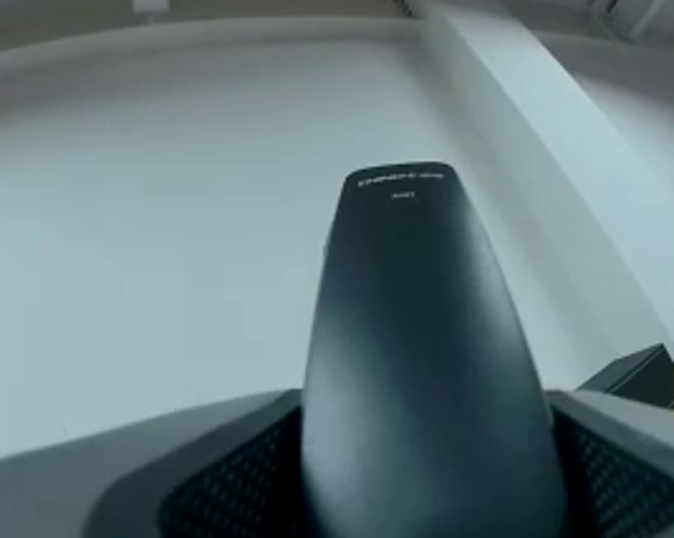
**What is the depth value of the spot at [642, 253] (m)?**
0.96 m

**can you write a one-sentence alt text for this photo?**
a gripper with textured pads holds a black handset in front of a pale, plain background.

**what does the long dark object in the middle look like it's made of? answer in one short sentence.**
it looks like it's made of smooth, hard plastic.

**What's the depth of the handset at [430, 433] in this frame (m)?**
0.09 m

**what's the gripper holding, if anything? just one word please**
handset

